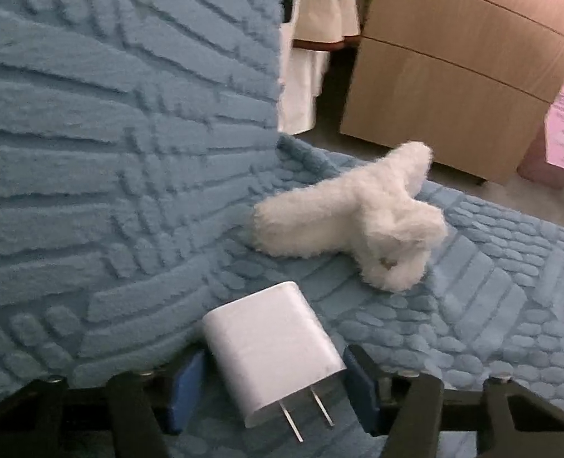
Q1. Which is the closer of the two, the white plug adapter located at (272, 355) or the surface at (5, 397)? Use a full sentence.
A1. Of the white plug adapter located at (272, 355) and the surface at (5, 397), the one in front from the camera's view is the surface at (5, 397).

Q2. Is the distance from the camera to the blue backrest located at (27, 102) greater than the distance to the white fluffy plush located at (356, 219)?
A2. no

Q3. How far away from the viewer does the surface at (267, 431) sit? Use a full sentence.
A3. In camera coordinates, the surface at (267, 431) has a depth of 146 mm.

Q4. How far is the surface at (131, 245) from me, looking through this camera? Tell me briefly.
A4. The camera depth at the surface at (131, 245) is 113 mm.

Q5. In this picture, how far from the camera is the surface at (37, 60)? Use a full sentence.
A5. The surface at (37, 60) appears at a camera distance of 67 mm.

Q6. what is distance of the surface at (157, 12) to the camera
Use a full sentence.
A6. From the lens, the surface at (157, 12) is about 101 mm away.

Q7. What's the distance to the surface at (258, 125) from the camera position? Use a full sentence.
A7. Looking through the camera, the surface at (258, 125) is about 201 mm away.

